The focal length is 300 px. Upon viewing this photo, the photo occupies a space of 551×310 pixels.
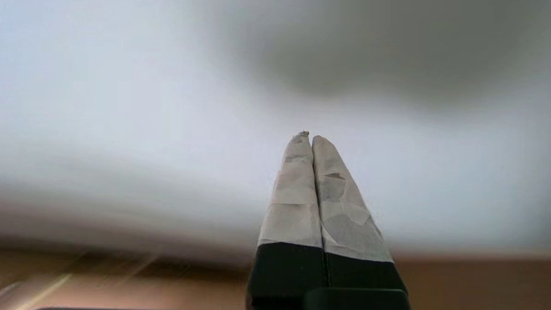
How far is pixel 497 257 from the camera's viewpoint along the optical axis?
64.4 centimetres

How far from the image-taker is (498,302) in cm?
62.3

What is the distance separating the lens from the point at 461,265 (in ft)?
2.264

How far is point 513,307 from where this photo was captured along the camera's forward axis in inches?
23.76

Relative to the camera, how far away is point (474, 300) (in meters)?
0.650

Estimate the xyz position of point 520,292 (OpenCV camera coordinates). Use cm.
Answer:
(51.5, 29.0, 60.5)

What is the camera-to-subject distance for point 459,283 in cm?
68.0

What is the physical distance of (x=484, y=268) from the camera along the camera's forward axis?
0.658m

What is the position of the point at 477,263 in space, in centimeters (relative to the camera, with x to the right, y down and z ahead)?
(46.8, 25.2, 67.2)

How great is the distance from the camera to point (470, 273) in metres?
0.672

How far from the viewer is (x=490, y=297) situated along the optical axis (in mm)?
634
